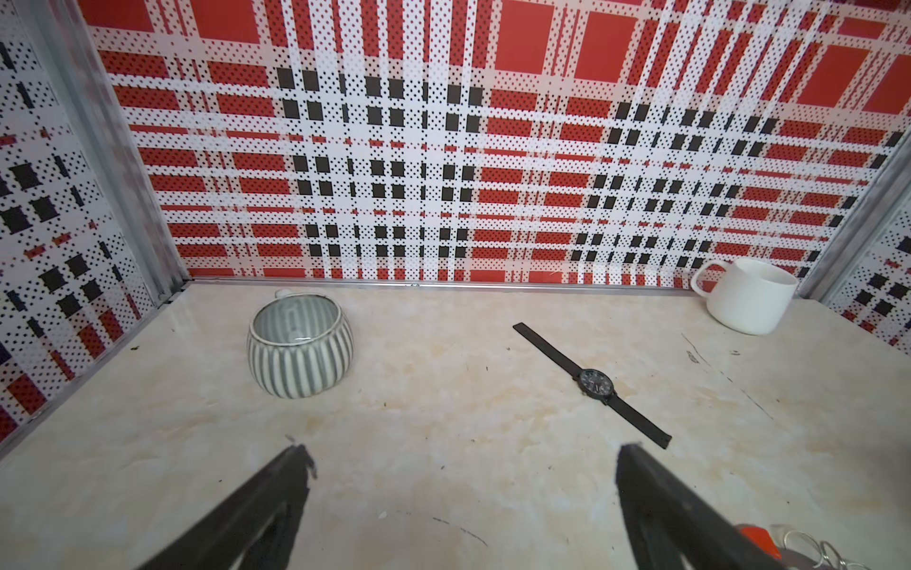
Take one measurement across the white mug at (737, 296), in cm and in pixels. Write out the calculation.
Real size ~ 11.3 cm
Edges: (724, 324), (755, 259)
Apparent size = sqrt((755 - 724)**2 + (324 - 259)**2) = 72 px
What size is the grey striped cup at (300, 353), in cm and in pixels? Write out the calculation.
Real size ~ 10.8 cm
Edges: (294, 294), (305, 396)
Apparent size = sqrt((305 - 294)**2 + (396 - 294)**2) = 103 px
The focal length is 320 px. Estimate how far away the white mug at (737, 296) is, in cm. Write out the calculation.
Distance = focal length * real size / apparent size = 320 * 11.3 / 72 = 50.2 cm
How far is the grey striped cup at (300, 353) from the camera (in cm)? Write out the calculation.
Distance = focal length * real size / apparent size = 320 * 10.8 / 103 = 33.6 cm
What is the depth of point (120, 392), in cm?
33.2
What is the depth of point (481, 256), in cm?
59.6
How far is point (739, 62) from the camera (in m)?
0.458
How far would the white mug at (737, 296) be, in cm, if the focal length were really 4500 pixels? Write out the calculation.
Distance = focal length * real size / apparent size = 4500 * 11.3 / 72 = 706.2 cm
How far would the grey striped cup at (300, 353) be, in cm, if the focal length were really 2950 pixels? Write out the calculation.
Distance = focal length * real size / apparent size = 2950 * 10.8 / 103 = 309.3 cm
